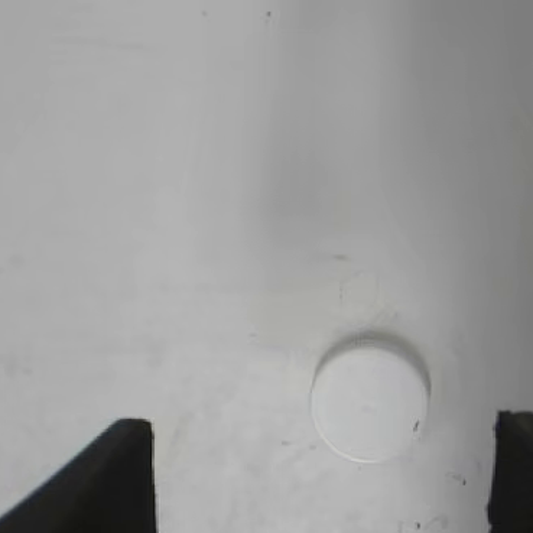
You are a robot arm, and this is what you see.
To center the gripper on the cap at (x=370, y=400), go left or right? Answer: right
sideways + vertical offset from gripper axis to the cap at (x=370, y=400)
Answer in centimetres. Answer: right by 1.6 centimetres, down by 4.2 centimetres
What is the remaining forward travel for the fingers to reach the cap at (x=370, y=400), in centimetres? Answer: 9.3 centimetres
